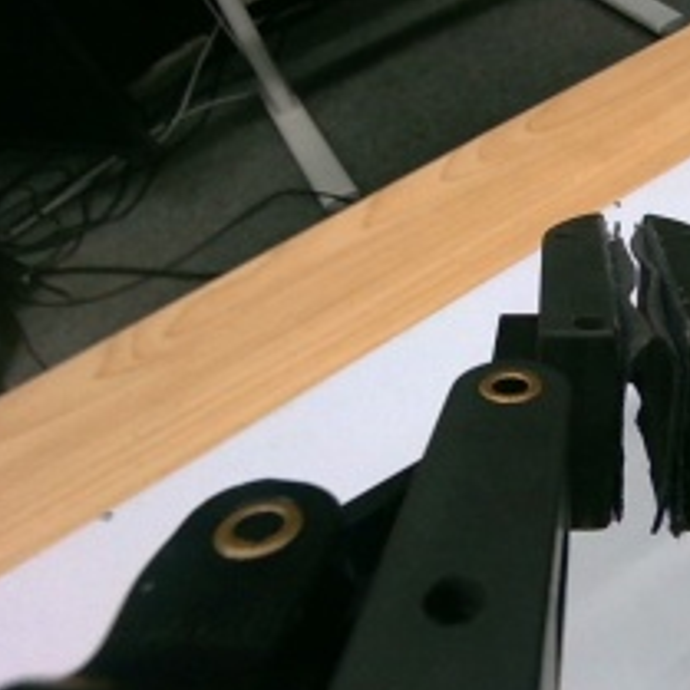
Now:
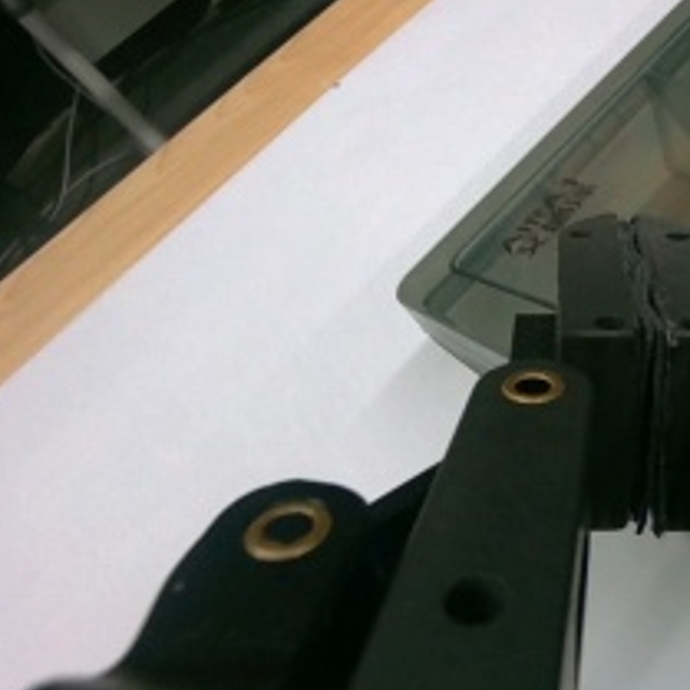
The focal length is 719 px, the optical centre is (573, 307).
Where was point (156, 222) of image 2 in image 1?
[357, 295]
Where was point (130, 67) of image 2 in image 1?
[272, 11]
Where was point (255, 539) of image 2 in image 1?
on the gripper
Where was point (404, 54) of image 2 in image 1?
out of view
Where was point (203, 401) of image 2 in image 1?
hidden
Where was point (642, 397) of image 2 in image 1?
on the gripper
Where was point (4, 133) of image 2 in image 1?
[139, 46]
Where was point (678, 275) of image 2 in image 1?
on the gripper
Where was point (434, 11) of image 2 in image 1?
out of view
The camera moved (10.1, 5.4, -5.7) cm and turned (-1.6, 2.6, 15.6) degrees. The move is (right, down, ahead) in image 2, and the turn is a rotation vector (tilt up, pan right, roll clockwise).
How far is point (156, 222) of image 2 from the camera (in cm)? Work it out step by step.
Same point in image 1: (357, 295)
Lens distortion: small
Without the rotation = (357, 295) rotated by (1.6, -2.6, -15.6) degrees = (323, 339)
Disparity in x = 323 - 156 = 167 px
Pixels from centre = 323 - 573 = -250 px
Depth = (focal length × move right - pixels from centre × move ahead) / disparity = (719 × 10.1 - (-250) × (-5.7)) / 167 = (7261.9 - 1425) / 167 = 5836.9 / 167 = 35.0 cm
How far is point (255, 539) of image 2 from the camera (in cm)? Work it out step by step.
Same point in image 1: it moves with the camera, so can't triangulate
Depth ≈ 5.9 cm
